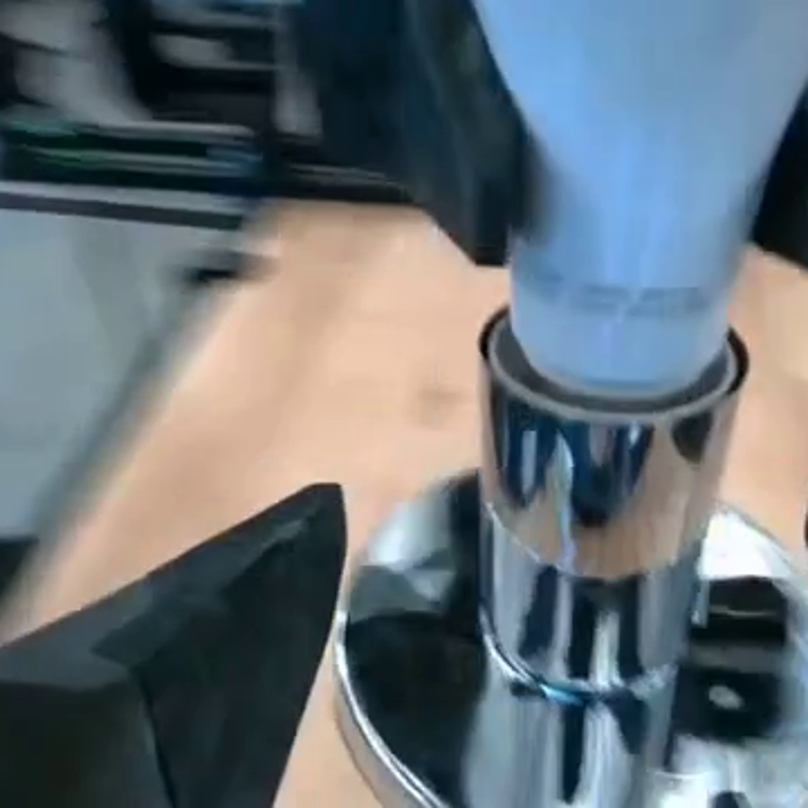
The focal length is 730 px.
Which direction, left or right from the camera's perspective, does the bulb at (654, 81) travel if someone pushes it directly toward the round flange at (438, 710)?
left
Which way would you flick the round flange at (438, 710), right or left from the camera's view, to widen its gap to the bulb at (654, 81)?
left
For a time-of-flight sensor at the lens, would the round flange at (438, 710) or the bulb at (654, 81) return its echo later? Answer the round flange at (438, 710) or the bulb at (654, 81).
the round flange
